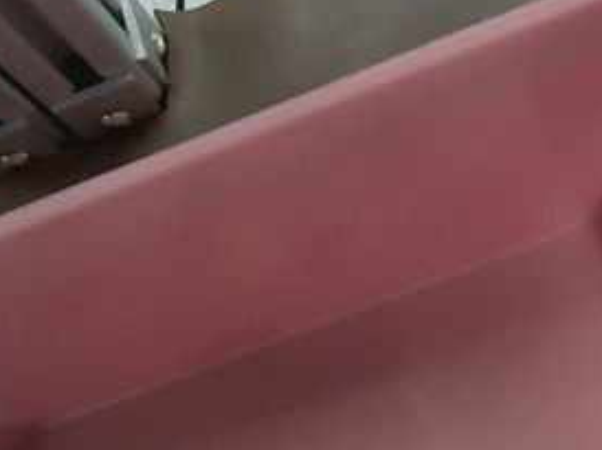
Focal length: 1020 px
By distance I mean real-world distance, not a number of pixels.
Input: Find the distance between pixel (249, 82) and pixel (102, 47).
Output: About 0.049 m
Input: Camera distance of pixel (212, 95)?
Output: About 0.313 m
Input: Tell me the distance from the viewpoint to pixel (559, 174).
Output: About 0.241 m
